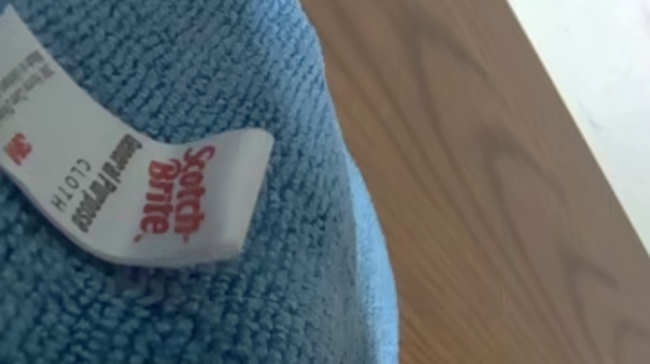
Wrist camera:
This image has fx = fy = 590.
1. Distance to the spot at (493,13) exceeds distance to the spot at (387,80) by how much in mm?
94 mm.
2. How far is the spot at (618,13) from the spot at (585,211) in mm?
133 mm.
3. Which is closest to the camera between the spot at (618,13) and the spot at (383,0)?
The spot at (383,0).
4. Tell me if the spot at (585,211) is nearer to the camera than 500 mm.
Yes.
5. How far is the spot at (594,345) away from the spot at (533,110) in mm?
162 mm.
6. If I'm looking through this camera, how far away is the spot at (594,345) in mm?
404 mm.
7. Check whether the distance from the camera to the spot at (533,110) exceeds 900 mm.
No.
